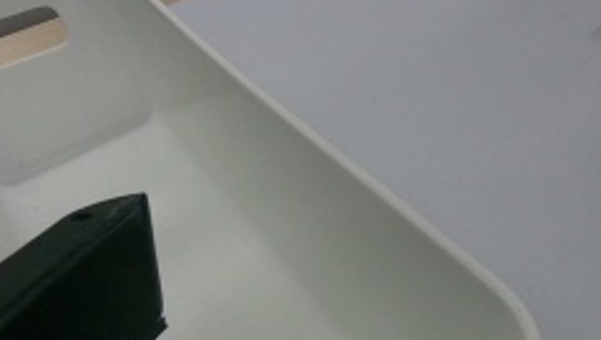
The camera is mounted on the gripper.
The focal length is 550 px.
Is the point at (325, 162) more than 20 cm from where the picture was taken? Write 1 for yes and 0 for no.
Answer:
0
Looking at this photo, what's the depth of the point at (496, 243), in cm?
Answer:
22.9
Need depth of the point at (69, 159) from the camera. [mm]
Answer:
308
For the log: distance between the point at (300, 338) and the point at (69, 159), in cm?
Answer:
17.0
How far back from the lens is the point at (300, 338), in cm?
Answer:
21.1
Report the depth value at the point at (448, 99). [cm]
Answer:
30.8
